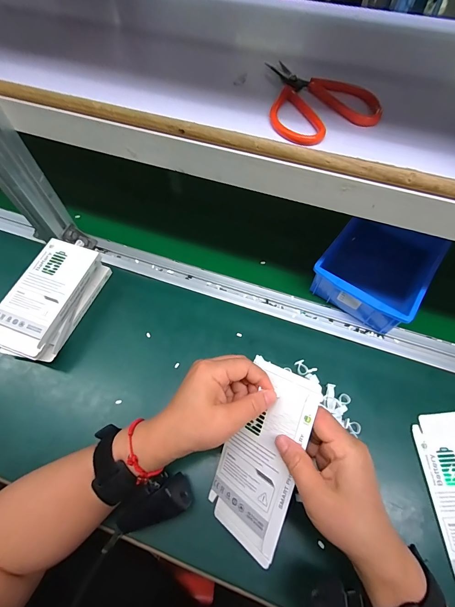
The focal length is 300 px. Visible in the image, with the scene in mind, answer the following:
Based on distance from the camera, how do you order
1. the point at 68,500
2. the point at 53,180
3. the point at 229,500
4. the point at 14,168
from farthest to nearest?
the point at 53,180
the point at 14,168
the point at 229,500
the point at 68,500

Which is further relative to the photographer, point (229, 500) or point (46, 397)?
point (46, 397)

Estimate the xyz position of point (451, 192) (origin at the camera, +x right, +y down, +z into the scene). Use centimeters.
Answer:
(17.9, -8.9, 24.3)

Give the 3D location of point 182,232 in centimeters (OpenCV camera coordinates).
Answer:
(-10.3, -16.4, 70.1)

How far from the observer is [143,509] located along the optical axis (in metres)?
0.290

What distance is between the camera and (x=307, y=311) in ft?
1.454

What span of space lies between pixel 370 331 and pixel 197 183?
1.544 feet

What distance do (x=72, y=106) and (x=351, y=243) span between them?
16.31 inches

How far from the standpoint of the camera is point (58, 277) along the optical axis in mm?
396

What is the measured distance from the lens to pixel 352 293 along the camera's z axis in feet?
1.251

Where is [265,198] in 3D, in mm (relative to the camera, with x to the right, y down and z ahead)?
(84, -231, 668)

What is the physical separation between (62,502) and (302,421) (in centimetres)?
22.9

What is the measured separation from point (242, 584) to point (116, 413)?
217 millimetres

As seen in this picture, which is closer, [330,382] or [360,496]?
[360,496]

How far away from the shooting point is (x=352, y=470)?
0.244 metres

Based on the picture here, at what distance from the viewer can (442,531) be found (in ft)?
1.042

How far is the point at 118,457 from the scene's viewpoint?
0.273 metres

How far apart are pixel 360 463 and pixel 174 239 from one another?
0.578 meters

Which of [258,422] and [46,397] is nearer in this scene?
[258,422]

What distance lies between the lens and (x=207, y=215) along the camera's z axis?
0.698m

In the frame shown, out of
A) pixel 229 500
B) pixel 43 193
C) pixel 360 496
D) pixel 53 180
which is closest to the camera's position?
pixel 360 496

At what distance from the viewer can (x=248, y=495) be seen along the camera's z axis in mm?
301

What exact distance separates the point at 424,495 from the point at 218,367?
273mm
